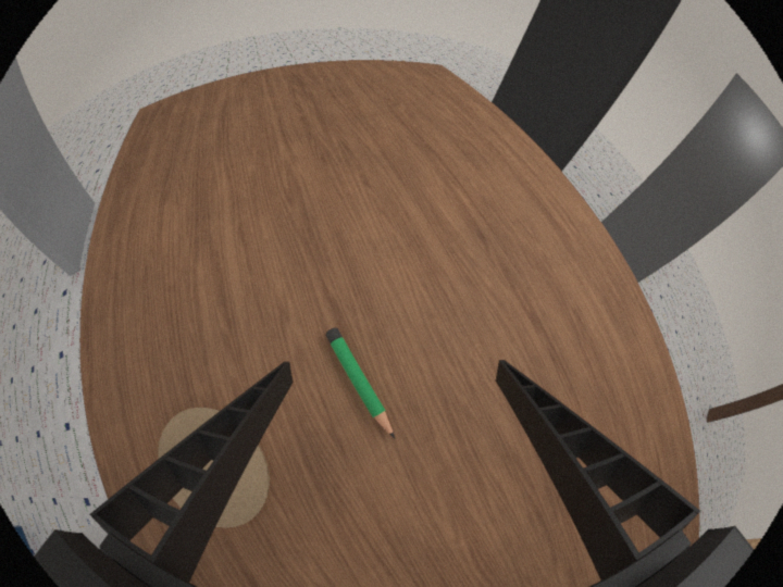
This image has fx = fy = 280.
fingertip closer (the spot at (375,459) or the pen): the pen
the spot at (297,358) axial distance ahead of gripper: 6.0 cm
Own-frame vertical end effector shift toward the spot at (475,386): down
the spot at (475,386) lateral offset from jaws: right 6.4 cm
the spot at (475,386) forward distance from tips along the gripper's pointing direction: 6.9 cm
